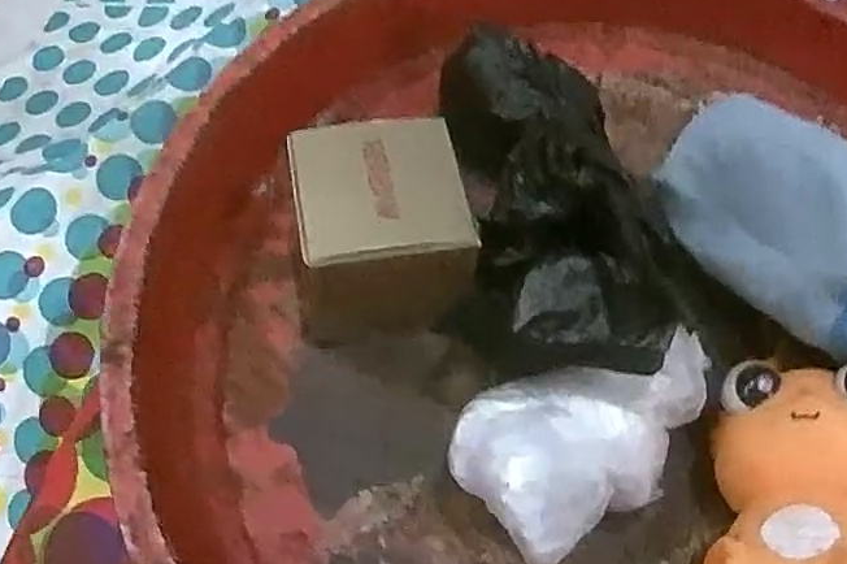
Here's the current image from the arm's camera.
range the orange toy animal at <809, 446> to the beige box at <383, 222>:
12 cm
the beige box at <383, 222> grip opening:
4 cm
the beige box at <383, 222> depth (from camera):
19 cm
